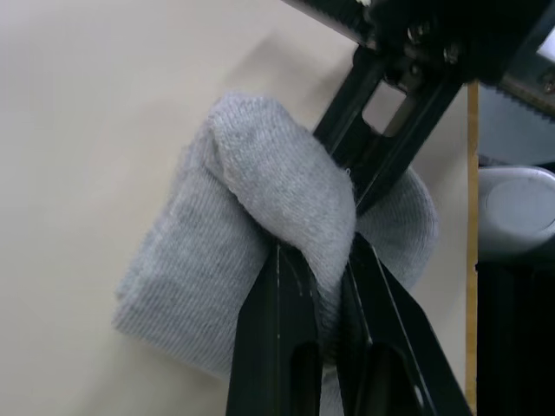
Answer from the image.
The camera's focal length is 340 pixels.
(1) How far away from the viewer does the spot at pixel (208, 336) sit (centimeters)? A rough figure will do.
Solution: Looks like 8 cm.
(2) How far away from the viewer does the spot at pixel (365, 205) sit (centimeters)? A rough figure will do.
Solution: Looks like 9 cm.
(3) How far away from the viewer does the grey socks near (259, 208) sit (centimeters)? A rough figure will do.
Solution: Looks like 7 cm.
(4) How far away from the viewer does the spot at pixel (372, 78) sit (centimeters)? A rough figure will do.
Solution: Looks like 10 cm.
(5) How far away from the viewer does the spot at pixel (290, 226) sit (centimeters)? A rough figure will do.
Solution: Looks like 7 cm.
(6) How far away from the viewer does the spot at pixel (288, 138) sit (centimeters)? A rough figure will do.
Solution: Looks like 8 cm.
